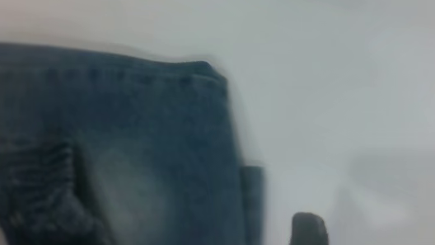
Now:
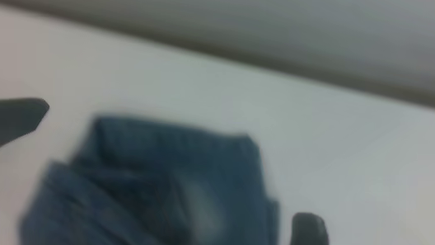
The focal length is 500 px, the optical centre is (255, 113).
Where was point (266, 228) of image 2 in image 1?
[239, 210]
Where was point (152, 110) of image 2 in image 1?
[60, 25]
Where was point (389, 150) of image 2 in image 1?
[433, 81]
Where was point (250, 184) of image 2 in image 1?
[213, 141]
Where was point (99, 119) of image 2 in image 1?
out of view
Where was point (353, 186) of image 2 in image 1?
[374, 140]
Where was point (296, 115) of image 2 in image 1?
[285, 29]
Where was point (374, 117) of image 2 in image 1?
[410, 29]
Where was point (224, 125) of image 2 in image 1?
[173, 47]
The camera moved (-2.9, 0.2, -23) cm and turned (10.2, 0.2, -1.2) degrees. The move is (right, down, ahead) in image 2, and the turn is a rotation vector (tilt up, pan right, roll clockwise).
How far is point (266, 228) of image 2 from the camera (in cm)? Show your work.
Match in image 1: (239, 210)
Lens distortion: small
Without the rotation = (239, 210) rotated by (-10.2, -0.2, 1.2) degrees = (233, 306)
Parallax in y = 306 − 228 = 78 px
Pixels from centre = 306 − 113 = 193 px
Depth = (focal length × move down − pixels from centre × move ahead) ÷ parallax = (500 × 0.2 − 193 × (-23)) ÷ 78 = (100 − (-4439)) ÷ 78 = 4539 ÷ 78 = 58.2 cm
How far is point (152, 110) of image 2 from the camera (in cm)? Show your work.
Match in image 1: (60, 25)
Lens distortion: small
Without the rotation = (60, 25) rotated by (-10.2, -0.2, 1.2) degrees = (62, 111)
Parallax in x = 62 − 152 = -90 px
Pixels from centre = 62 − 255 = -193 px
Depth = (focal length × move right − pixels from centre × move ahead) ÷ parallax = (500 × (-2.9) − (-193) × (-23)) ÷ (-90) = (-1450 − 4439) ÷ (-90) = -5889 ÷ (-90) = 65.4 cm
